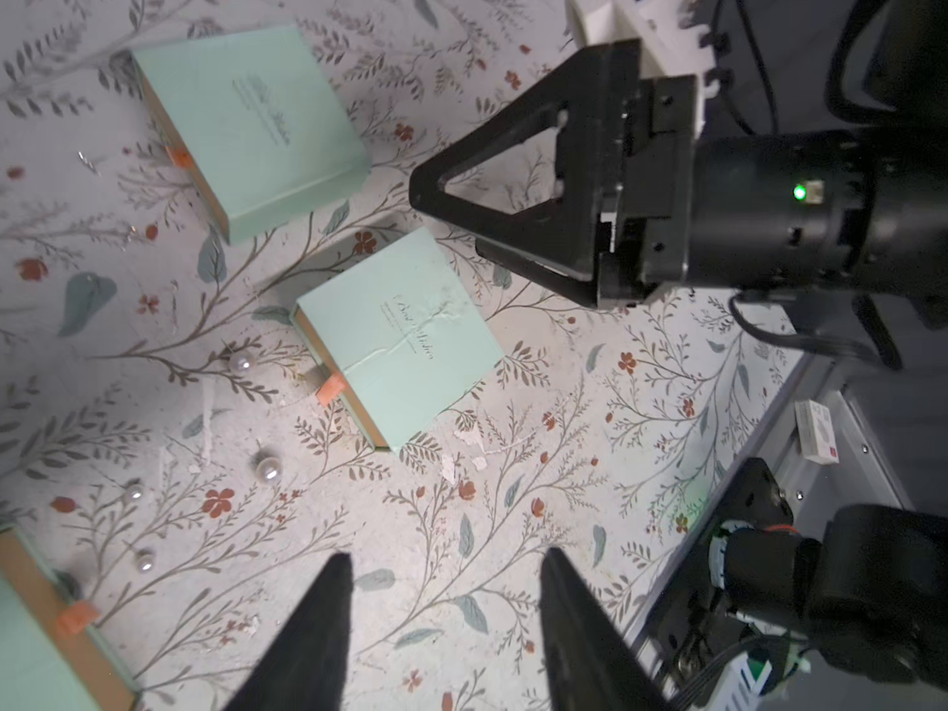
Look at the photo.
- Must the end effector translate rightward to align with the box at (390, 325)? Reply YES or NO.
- NO
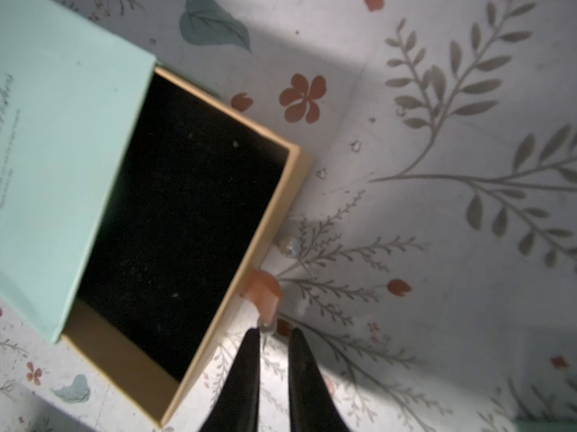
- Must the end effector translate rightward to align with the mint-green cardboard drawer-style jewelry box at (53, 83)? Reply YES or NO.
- NO
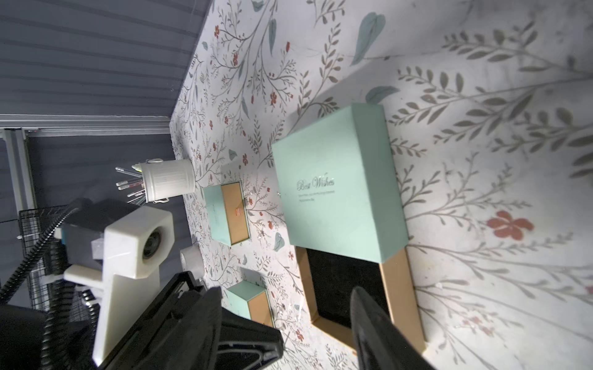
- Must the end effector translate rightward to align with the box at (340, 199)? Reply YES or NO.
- YES
